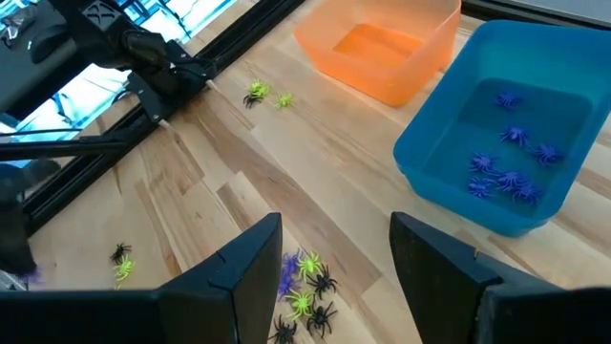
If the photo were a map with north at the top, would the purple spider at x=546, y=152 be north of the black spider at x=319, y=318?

yes

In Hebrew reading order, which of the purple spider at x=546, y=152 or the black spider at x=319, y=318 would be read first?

the purple spider

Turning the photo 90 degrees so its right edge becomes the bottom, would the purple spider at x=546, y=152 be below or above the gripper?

below

